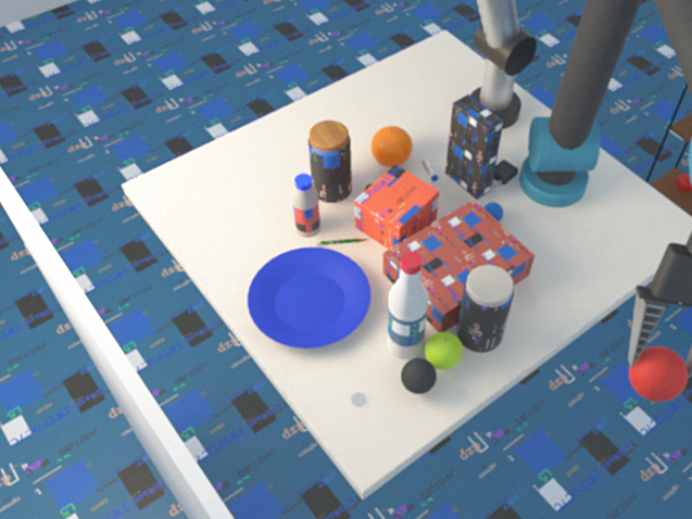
Looking through the camera, the bottle at (407, 309) is about 44.7 in away.
Taking depth into account, the bottle at (407, 309) and the plug at (504, 173) are 18.3 in apart.
In the depth comparison of the jar at (330, 161) and the point at (679, 24), the closer one is the point at (679, 24).
Measured from the camera, the plate at (309, 298) is 52.1 in away.
